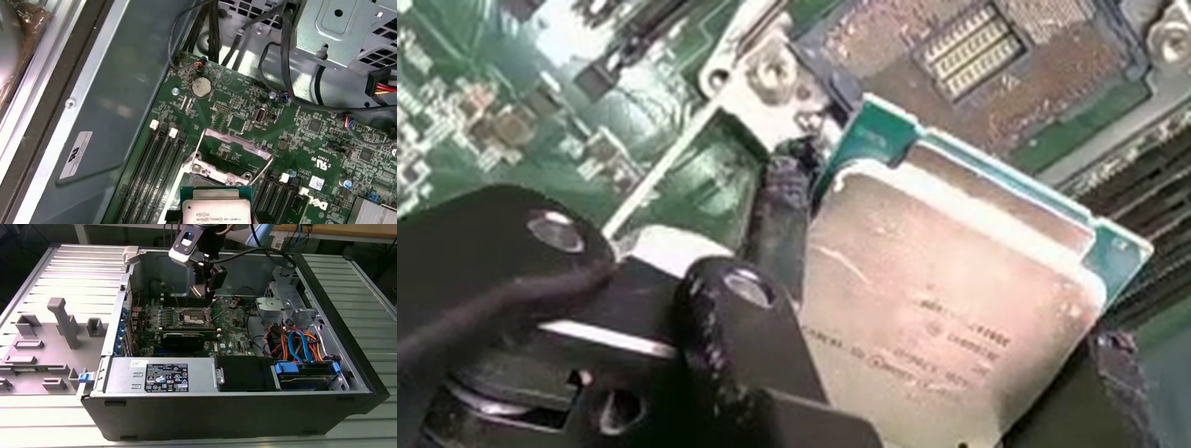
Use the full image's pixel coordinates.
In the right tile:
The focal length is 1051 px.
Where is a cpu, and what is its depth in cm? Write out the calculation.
Pixel: (948, 298)
Endpoints: (807, 234), (1055, 373)
Span in pixels = sqrt((1055 - 807)^2 + (373 - 234)^2) = 284 px
Real span: about 4.2 cm
Distance from the camera = focal length * real span / span in pixels = 1051 * 4.2 / 284 = 15.5 cm
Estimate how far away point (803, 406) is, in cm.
9.3
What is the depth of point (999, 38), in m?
0.222
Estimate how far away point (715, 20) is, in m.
0.222
